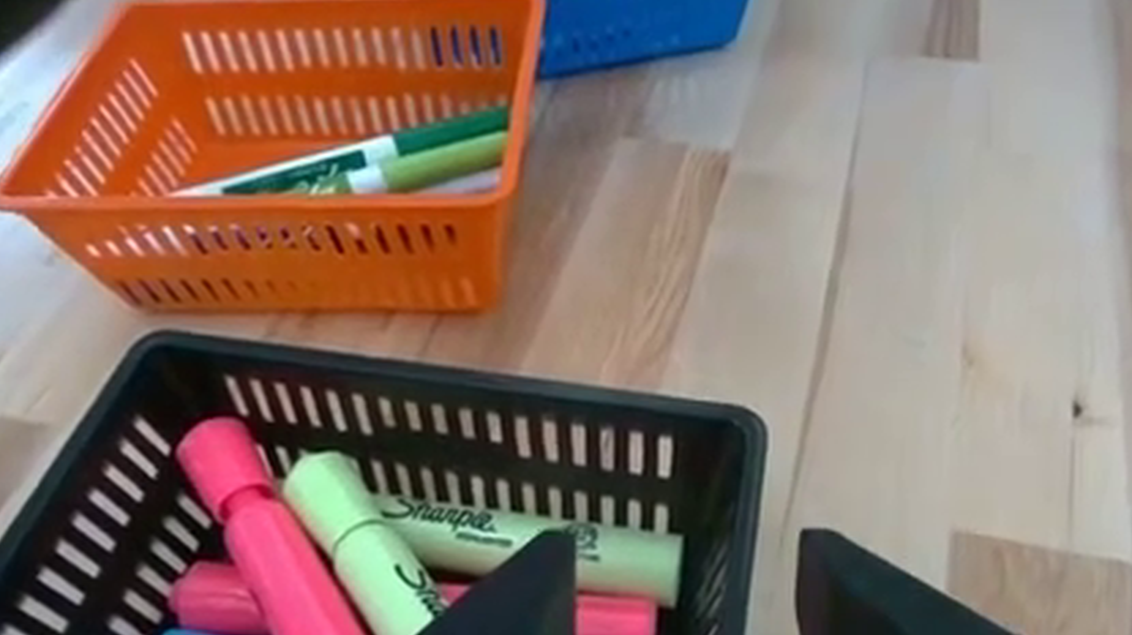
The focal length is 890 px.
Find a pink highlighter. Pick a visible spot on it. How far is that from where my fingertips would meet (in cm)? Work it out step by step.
Where the fingertips would meet: at (693, 575), depth ≈ 11.0 cm
Pink highlighter: at (298, 603), depth ≈ 19.3 cm
Forward = object depth - fingertip depth = 19.3 - 11.0 = 8.3 cm
Right of the fingertips ≈ -7.8 cm
Down from the fingertips ≈ 2.1 cm
Straight-line distance = √(forward² + right² + down²) = √(8.3² + (-7.8)² + 2.1²) = 11.6 cm
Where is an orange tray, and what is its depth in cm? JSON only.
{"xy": [227, 83], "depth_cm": 32.8}
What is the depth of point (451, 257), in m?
0.262
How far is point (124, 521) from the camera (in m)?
0.209
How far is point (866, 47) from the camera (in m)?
0.372
